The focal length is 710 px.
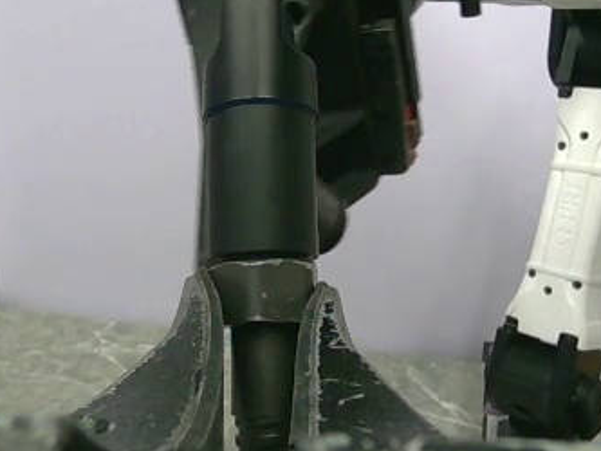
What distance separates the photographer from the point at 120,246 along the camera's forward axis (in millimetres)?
970

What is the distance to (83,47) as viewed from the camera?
2.988ft

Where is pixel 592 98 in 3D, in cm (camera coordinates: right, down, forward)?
(21.7, -9.4, 51.8)

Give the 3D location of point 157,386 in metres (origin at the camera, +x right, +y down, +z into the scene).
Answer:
(-0.018, 0.020, 0.090)

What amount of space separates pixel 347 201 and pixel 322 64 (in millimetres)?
44

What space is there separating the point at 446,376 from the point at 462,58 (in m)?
0.362

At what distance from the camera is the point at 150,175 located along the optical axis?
93.3cm

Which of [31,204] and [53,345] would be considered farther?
[31,204]

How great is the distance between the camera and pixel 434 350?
0.897m

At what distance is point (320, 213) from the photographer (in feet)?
0.723

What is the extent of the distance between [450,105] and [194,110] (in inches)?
12.52

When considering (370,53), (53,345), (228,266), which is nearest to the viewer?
(228,266)

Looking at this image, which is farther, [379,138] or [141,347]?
[141,347]

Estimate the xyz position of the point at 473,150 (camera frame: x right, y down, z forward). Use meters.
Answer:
(0.202, -0.088, 0.821)

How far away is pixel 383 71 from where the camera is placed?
22.2 centimetres

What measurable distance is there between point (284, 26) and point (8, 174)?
934 millimetres

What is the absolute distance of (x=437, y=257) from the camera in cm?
86.5

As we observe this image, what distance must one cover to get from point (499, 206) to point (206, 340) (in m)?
0.766

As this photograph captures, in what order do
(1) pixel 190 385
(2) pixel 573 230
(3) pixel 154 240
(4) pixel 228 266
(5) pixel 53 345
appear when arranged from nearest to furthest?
(1) pixel 190 385 < (4) pixel 228 266 < (2) pixel 573 230 < (5) pixel 53 345 < (3) pixel 154 240

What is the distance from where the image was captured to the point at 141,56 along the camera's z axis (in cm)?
89.3

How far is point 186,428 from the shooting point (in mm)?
75

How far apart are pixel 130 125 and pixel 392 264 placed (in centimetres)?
38.2

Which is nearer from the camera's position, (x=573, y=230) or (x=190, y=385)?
(x=190, y=385)
